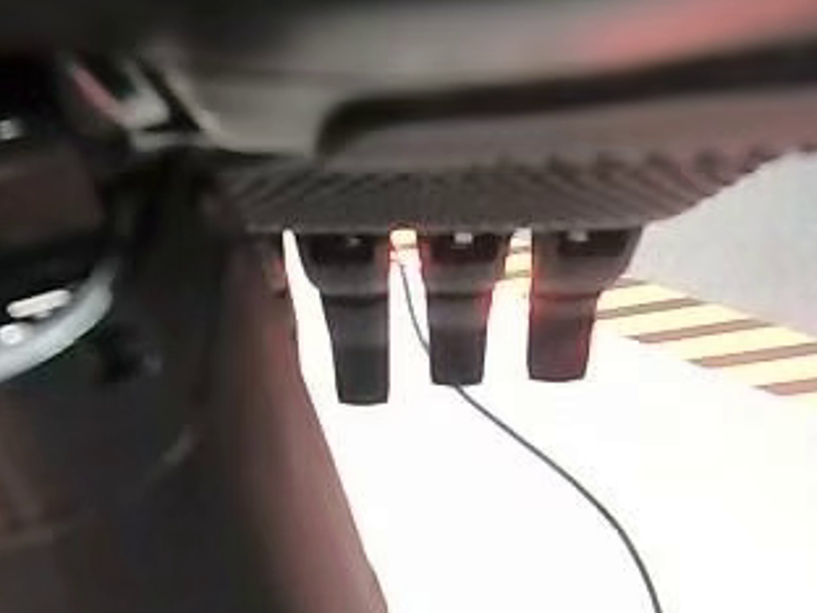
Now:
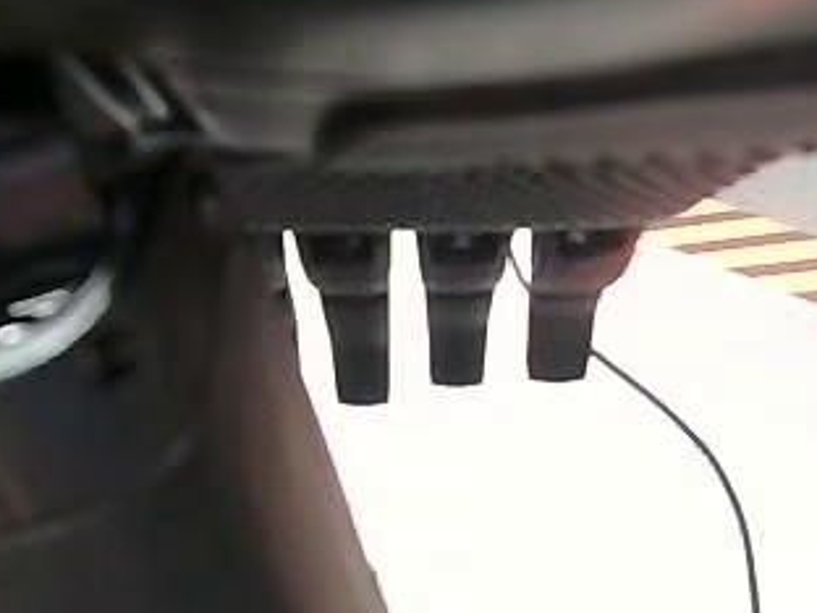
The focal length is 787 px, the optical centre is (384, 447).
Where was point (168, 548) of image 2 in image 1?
on the gripper
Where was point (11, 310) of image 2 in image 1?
on the gripper
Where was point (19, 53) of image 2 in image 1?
on the gripper
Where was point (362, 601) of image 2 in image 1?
on the gripper
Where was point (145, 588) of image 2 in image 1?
on the gripper
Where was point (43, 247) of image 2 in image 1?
on the gripper
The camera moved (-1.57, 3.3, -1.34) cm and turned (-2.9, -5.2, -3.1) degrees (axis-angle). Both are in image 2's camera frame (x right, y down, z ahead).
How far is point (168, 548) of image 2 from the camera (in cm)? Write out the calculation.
In image 1: it moves with the camera, so can't triangulate
Depth by eye ≈ 6.2 cm
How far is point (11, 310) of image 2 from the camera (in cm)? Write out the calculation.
In image 1: it moves with the camera, so can't triangulate
Depth by eye ≈ 5.4 cm
